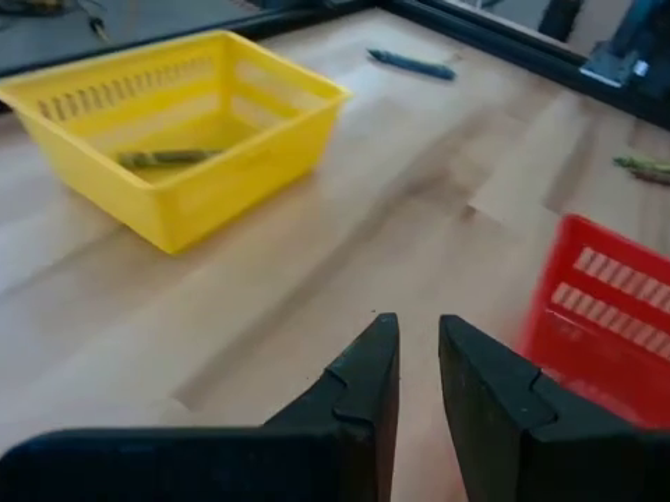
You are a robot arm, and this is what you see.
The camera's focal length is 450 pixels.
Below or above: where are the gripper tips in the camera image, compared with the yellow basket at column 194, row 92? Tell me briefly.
The gripper tips appear below the yellow basket at column 194, row 92 in the camera image.

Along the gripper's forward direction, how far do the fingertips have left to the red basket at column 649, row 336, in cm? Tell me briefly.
About 11.8 cm, forward only.

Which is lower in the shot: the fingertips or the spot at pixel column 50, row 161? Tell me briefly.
The fingertips are lower in the shot.

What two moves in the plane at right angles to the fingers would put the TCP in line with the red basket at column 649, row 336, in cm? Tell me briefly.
You'd go 13.6 cm to the right and 7.0 cm down.

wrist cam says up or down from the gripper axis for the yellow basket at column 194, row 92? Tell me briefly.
Looks like up.

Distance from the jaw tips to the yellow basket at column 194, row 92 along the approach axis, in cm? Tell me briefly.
About 23.0 cm along the axis.

